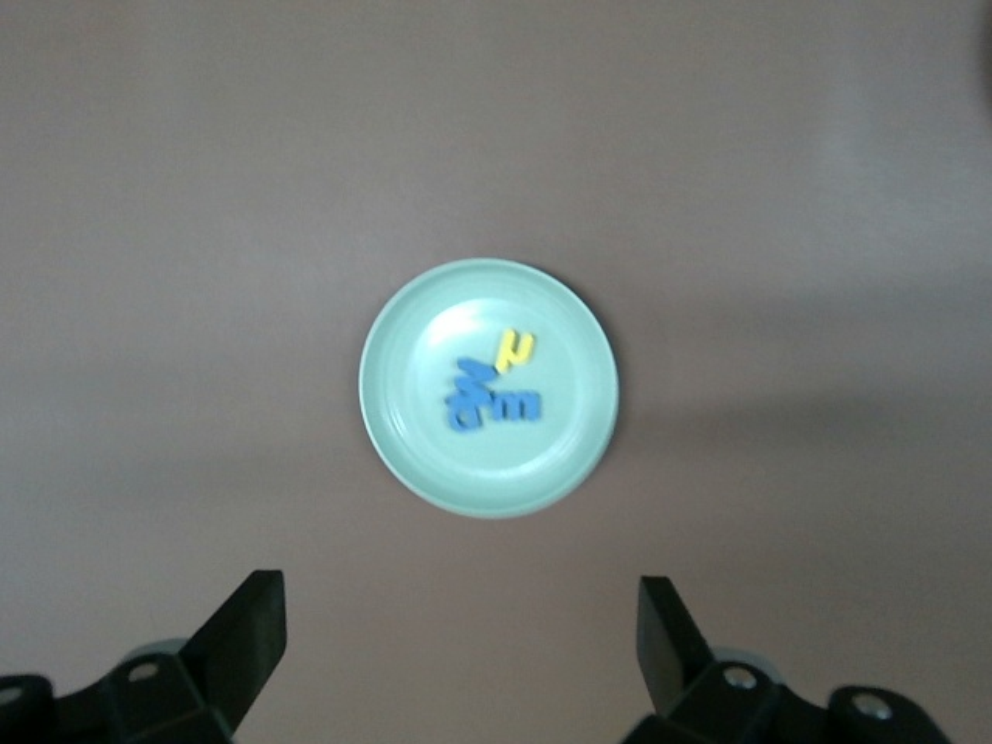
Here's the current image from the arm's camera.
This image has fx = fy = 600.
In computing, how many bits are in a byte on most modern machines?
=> Eight bits
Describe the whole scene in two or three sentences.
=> A round plate sits on a plain, smooth surface with a few small letter-shaped pieces near its middle. Two dark gripper fingers reach in from the bottom left and bottom right corners. The rest of the surface is mostly empty, with soft shadows and faint reflections.
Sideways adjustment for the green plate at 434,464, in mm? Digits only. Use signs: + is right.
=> -44
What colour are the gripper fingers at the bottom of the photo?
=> The gripper fingers are black.
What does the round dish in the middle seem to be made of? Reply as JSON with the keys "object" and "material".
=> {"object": "round dish", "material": "plastic"}
